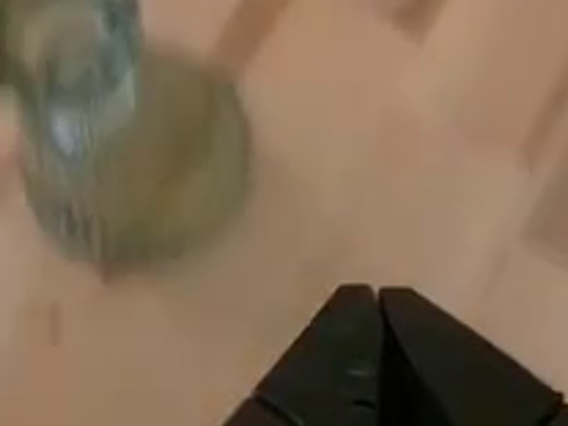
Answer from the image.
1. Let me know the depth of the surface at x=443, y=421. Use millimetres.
roughly 73 mm
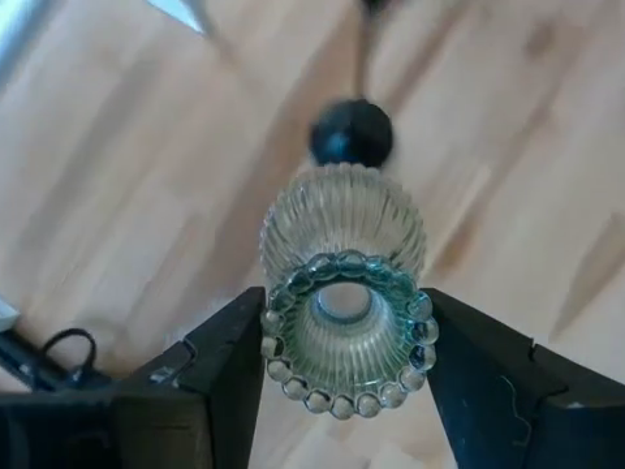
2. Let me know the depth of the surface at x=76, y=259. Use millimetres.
roughly 356 mm
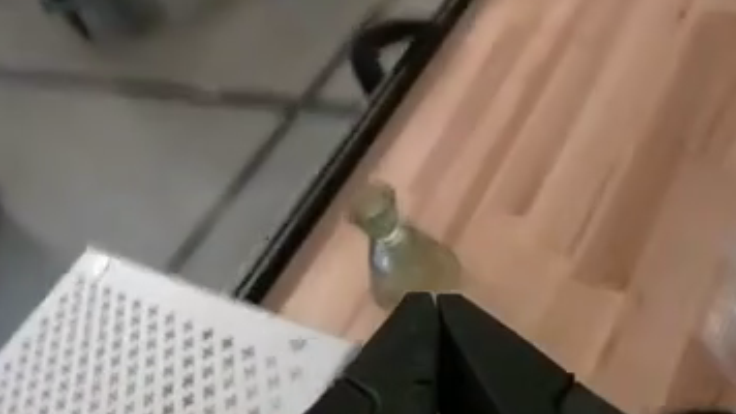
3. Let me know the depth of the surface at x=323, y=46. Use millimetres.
roughly 2707 mm
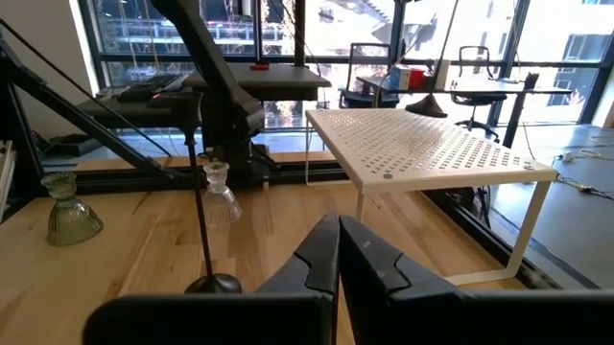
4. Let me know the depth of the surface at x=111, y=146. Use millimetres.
roughly 548 mm
